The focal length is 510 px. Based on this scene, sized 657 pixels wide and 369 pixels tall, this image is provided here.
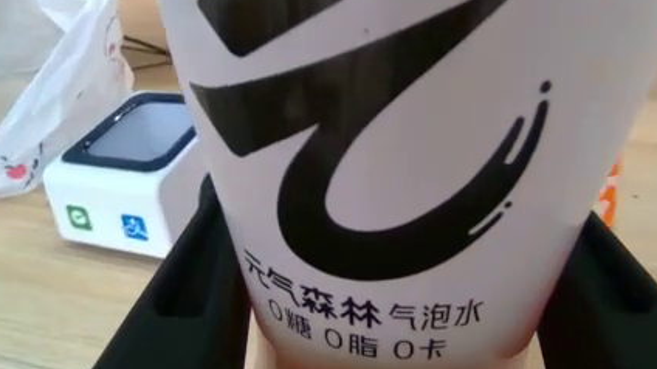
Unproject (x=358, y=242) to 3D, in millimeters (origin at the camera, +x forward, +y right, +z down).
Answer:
(68, 4, 8)

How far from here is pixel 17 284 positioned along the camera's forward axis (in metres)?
0.329

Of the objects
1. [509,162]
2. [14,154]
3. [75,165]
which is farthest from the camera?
[14,154]

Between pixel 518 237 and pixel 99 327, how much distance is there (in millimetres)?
275

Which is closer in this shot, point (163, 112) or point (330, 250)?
point (330, 250)

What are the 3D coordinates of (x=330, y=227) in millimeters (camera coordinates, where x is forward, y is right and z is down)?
(68, 0, 6)

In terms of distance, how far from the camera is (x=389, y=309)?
74 mm

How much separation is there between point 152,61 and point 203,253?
65.5 cm

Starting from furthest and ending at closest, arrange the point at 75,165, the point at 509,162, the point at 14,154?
the point at 14,154 > the point at 75,165 > the point at 509,162

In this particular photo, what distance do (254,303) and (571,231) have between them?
5.5 centimetres

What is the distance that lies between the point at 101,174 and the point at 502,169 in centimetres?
29.9

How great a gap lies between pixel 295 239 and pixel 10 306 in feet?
1.023

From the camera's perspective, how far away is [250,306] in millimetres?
98

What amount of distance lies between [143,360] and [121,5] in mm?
758

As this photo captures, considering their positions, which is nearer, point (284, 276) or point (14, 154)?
point (284, 276)

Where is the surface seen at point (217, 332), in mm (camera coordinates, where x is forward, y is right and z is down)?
(76, -17, 22)

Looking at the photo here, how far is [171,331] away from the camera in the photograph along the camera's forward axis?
2.96 inches

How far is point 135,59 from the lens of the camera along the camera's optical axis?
694 millimetres

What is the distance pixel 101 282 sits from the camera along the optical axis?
0.319m

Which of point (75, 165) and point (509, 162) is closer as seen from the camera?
point (509, 162)

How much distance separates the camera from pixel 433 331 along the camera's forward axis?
0.251 feet

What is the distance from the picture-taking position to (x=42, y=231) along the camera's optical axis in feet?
1.231

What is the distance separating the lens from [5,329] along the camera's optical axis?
0.970ft
